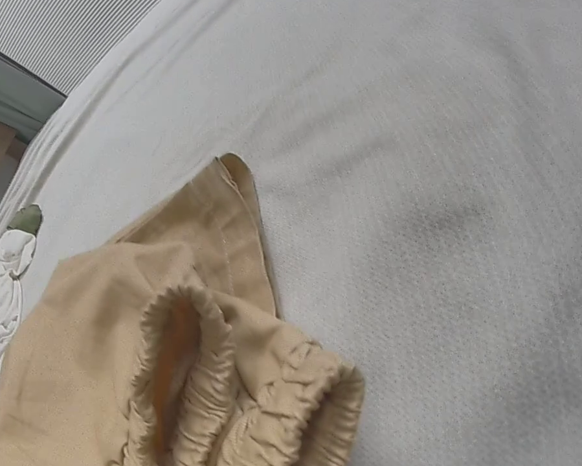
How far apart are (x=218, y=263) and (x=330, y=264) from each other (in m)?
0.06

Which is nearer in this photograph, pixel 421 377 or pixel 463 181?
pixel 421 377

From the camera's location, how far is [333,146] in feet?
0.56

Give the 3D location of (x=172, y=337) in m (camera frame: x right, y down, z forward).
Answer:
(-0.034, 0.030, 0.091)

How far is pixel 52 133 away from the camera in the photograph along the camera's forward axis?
2.764 ft

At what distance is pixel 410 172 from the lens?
0.14m

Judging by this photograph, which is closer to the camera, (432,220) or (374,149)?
(432,220)

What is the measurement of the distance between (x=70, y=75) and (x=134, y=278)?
1397mm

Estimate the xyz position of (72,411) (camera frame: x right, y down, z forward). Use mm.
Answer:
(-107, 88, 127)

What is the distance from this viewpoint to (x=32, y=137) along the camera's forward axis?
1158 mm

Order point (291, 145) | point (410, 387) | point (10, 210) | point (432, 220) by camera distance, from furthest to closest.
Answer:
1. point (10, 210)
2. point (291, 145)
3. point (432, 220)
4. point (410, 387)

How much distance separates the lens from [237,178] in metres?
0.19

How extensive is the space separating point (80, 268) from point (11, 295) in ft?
1.00

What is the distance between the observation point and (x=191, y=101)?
302 millimetres

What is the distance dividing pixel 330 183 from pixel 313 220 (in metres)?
0.02

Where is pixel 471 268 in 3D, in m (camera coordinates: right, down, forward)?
(0.058, 0.009, 0.108)

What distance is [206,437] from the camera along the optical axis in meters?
0.08

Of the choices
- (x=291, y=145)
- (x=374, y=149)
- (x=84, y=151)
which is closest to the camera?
(x=374, y=149)

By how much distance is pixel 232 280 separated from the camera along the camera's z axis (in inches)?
6.06

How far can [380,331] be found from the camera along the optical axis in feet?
0.37

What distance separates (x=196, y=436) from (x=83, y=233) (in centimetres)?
30.8

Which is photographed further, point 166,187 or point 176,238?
point 166,187

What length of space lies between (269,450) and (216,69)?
319 millimetres
